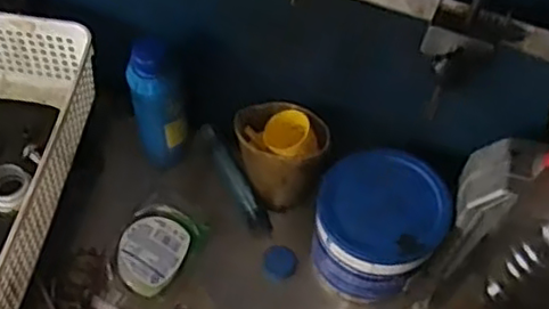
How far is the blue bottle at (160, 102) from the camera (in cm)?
65.9
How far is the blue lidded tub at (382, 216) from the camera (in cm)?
61.5
